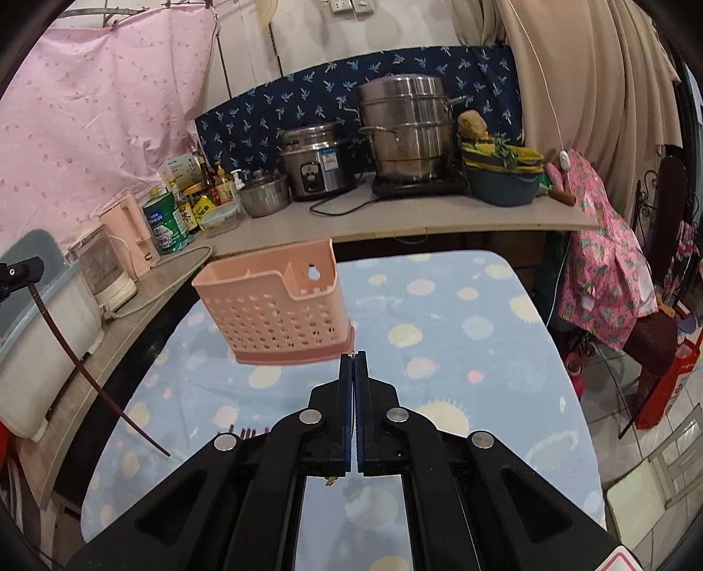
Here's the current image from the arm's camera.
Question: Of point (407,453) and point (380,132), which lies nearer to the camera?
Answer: point (407,453)

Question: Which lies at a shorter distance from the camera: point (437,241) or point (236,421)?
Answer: point (236,421)

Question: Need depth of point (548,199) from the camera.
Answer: 63.1 centimetres

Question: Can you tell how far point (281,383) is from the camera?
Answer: 33.8 centimetres

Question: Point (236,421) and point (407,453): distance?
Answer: 30.8 centimetres

